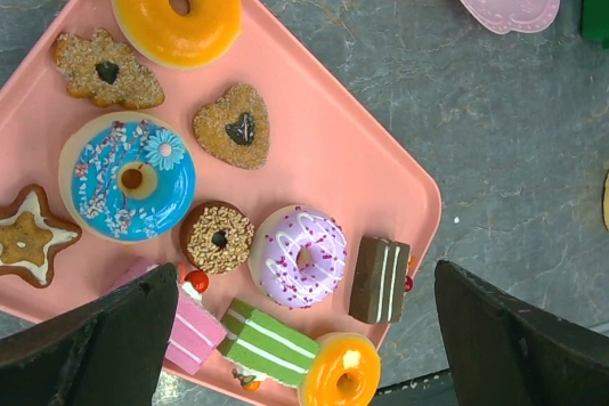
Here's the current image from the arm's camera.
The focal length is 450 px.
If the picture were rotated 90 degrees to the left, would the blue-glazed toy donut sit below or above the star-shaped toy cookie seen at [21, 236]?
Above

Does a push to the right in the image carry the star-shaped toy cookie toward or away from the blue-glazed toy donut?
Toward

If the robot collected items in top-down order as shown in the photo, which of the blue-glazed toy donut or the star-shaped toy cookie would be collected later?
The star-shaped toy cookie

